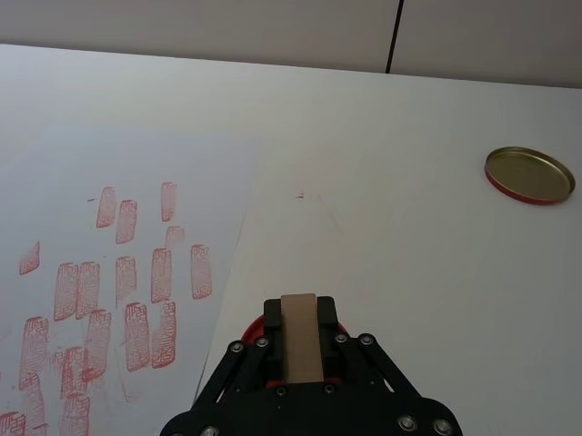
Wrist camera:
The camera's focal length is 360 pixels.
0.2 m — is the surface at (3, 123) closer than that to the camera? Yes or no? no
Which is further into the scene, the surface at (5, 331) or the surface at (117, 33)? That's the surface at (117, 33).
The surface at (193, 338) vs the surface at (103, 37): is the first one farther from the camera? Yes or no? no
